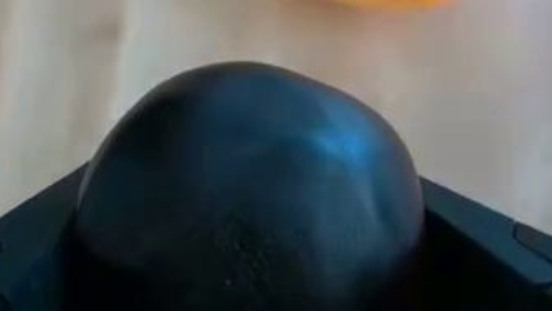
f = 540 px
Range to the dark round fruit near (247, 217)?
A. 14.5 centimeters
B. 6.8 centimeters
B. 6.8 centimeters
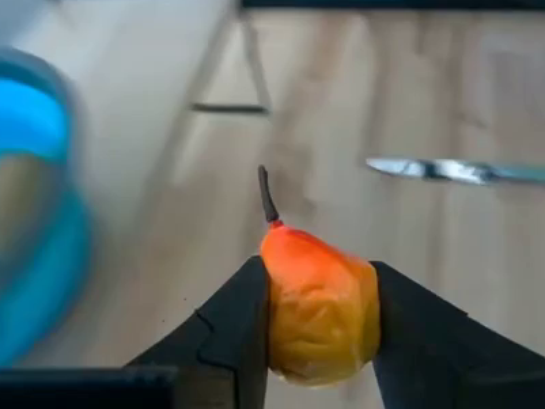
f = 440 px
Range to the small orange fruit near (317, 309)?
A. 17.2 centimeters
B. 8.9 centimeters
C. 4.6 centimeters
B. 8.9 centimeters
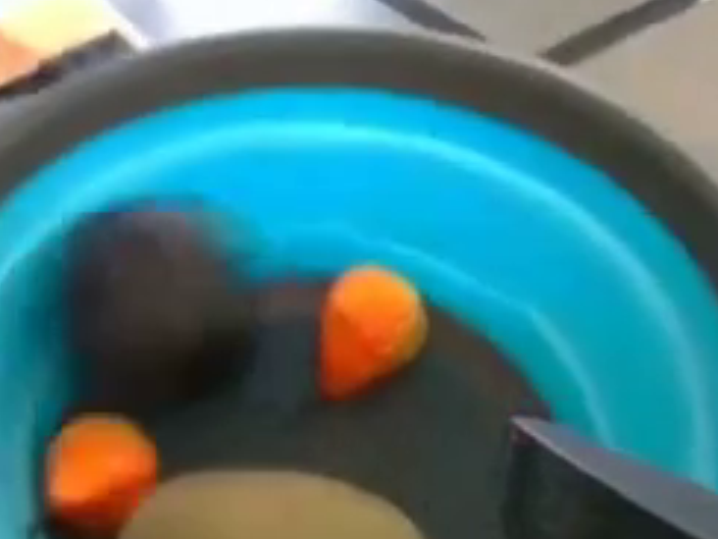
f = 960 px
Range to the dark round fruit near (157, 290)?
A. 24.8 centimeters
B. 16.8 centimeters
A. 24.8 centimeters
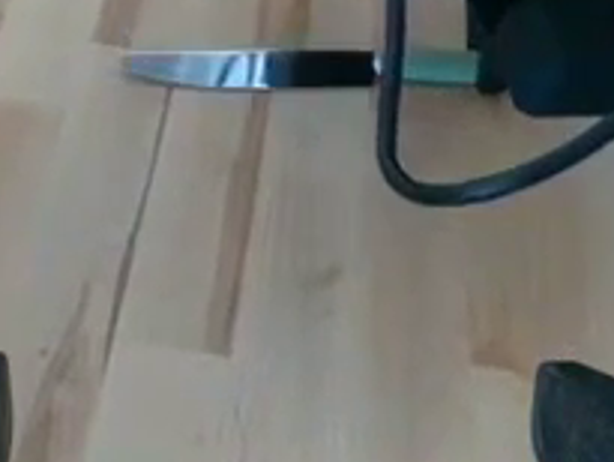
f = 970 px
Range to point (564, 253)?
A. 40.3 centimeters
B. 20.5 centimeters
A. 40.3 centimeters
